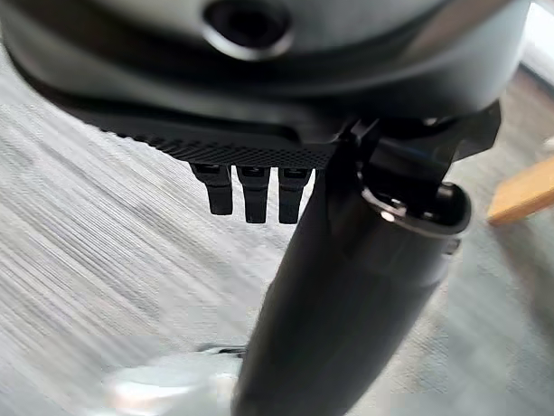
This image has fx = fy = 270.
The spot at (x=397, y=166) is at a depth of 61 mm.
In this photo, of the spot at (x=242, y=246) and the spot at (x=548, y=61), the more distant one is the spot at (x=548, y=61).
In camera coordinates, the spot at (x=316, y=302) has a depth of 71 mm.
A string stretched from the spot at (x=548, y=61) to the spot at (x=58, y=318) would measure 1649 mm.
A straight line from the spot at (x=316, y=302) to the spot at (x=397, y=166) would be 39 mm long.
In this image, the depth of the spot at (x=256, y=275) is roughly 595 mm.
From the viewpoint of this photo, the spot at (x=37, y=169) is 605 mm away.
